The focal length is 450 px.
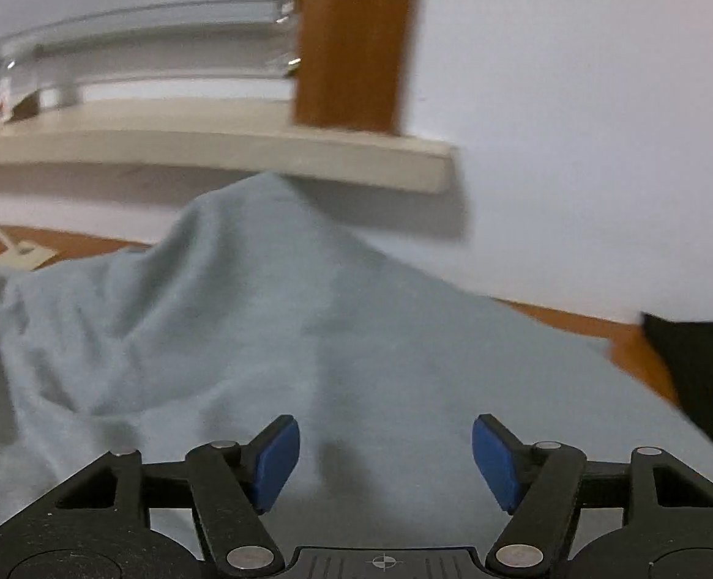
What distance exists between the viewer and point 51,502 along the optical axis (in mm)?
62

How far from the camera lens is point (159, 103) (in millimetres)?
337

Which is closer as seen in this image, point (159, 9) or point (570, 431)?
point (570, 431)

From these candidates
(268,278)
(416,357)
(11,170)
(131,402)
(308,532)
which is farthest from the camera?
(11,170)

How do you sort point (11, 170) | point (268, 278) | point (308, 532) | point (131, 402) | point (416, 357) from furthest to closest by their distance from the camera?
point (11, 170), point (268, 278), point (416, 357), point (131, 402), point (308, 532)

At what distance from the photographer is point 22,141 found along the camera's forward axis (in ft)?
0.94

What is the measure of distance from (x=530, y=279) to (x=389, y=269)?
0.10 metres

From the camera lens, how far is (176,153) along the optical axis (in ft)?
0.90

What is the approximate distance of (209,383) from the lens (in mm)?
206

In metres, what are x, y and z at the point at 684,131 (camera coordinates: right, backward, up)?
(0.217, -0.241, 0.111)

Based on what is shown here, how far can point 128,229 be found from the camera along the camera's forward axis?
355 millimetres

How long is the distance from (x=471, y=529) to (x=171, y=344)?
0.540ft

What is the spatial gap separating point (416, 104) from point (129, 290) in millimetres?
206

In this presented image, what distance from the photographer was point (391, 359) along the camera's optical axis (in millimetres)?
232

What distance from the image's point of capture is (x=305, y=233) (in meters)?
0.32

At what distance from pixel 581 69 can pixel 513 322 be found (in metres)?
0.17

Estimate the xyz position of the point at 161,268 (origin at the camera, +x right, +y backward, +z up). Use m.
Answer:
(-0.120, -0.269, 0.014)

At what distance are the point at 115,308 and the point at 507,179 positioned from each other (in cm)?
25.1

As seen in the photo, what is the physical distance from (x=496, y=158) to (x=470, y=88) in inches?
1.89

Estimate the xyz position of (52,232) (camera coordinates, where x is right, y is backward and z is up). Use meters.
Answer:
(-0.282, -0.364, 0.058)

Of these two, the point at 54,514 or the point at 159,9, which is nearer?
the point at 54,514

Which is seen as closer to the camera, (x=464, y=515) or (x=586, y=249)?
(x=464, y=515)

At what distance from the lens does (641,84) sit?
0.24 meters
